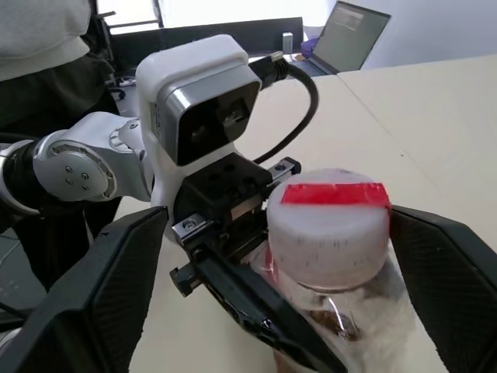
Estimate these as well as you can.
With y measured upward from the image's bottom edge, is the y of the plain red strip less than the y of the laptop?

yes

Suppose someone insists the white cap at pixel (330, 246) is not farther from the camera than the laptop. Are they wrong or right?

right

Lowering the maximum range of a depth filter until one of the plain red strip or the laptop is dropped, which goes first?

the laptop

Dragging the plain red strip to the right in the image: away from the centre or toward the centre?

away from the centre

